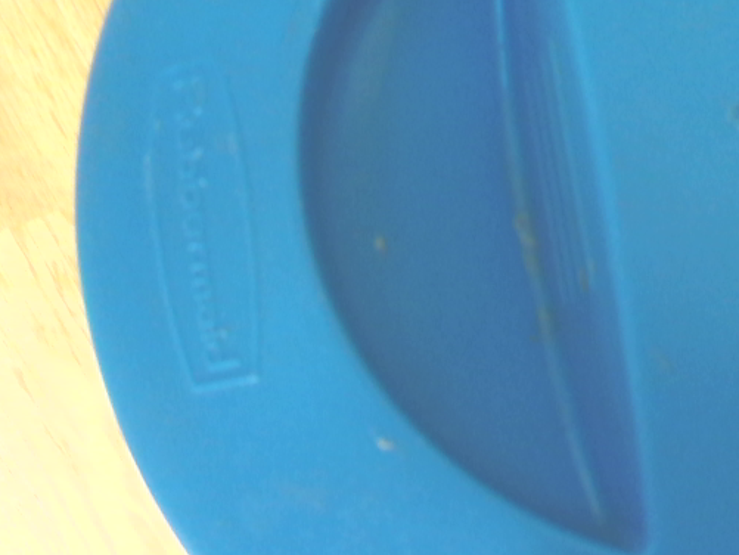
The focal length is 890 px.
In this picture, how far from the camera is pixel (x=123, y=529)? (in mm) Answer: 412 mm.
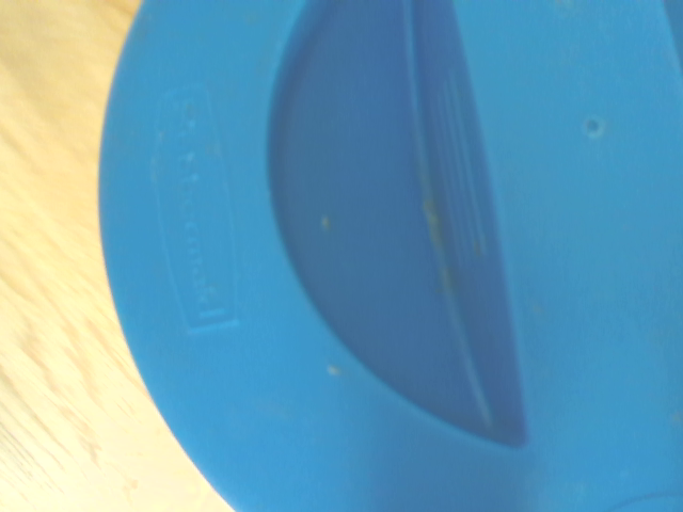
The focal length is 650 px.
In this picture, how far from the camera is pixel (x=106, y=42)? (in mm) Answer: 342 mm.
